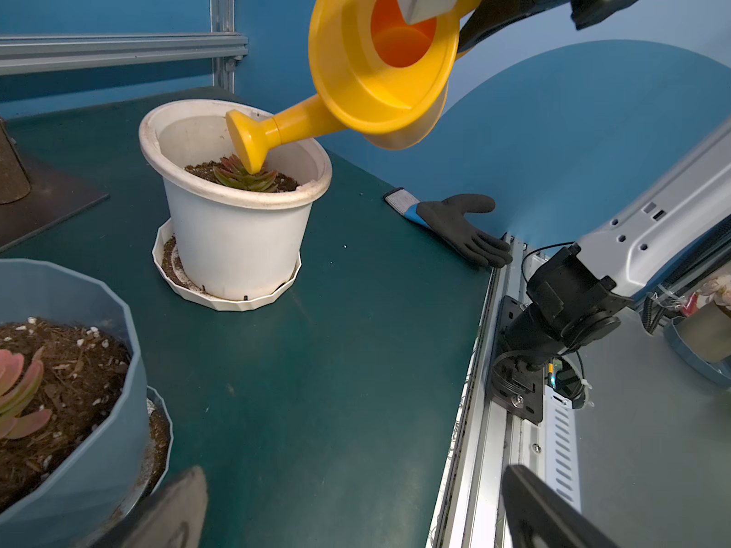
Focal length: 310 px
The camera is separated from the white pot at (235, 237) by 269 mm.
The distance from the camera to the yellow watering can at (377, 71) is 205 mm.
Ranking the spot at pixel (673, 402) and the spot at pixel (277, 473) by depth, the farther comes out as the spot at pixel (673, 402).
